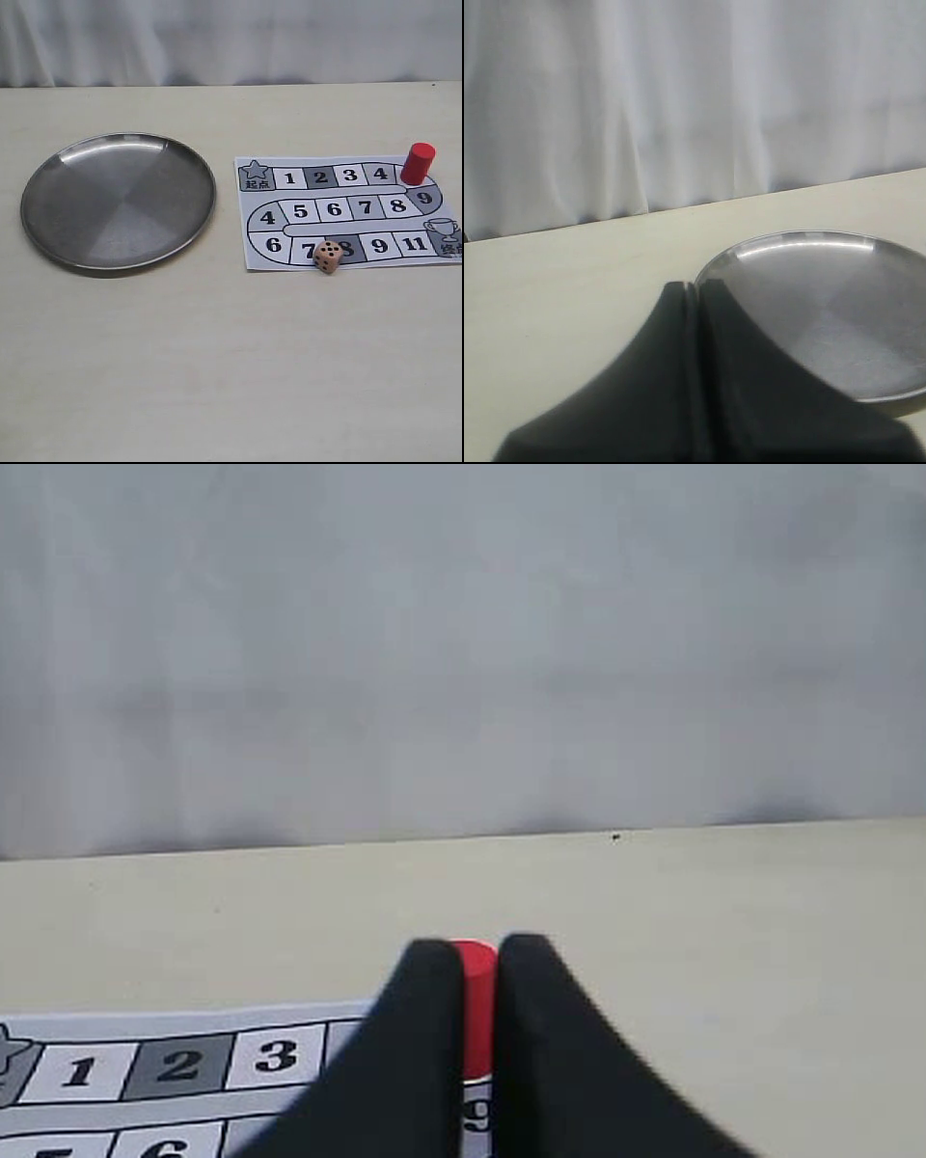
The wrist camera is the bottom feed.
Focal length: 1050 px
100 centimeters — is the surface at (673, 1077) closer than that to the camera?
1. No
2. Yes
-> 2
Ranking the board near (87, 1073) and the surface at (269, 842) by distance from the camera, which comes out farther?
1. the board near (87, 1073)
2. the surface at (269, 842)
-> 2
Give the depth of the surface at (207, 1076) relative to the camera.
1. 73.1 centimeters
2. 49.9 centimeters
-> 2
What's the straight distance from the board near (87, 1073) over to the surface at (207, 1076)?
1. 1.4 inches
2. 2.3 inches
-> 2
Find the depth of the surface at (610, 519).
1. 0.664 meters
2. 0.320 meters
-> 1
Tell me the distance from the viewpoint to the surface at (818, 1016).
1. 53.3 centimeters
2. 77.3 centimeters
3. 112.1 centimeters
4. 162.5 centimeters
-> 1
